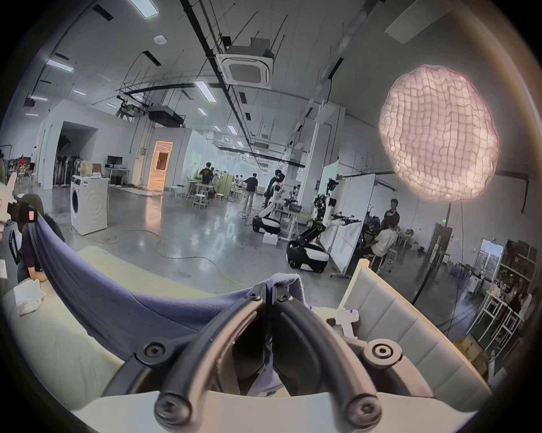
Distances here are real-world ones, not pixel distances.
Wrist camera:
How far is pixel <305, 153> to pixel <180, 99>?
583 cm
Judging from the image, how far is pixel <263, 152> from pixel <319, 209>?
528 cm
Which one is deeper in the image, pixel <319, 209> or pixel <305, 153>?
Pixel <305, 153>
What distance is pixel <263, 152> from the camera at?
681 cm
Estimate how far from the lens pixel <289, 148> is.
670 cm
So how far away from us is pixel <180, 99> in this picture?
469 cm
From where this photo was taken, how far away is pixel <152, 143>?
536 cm
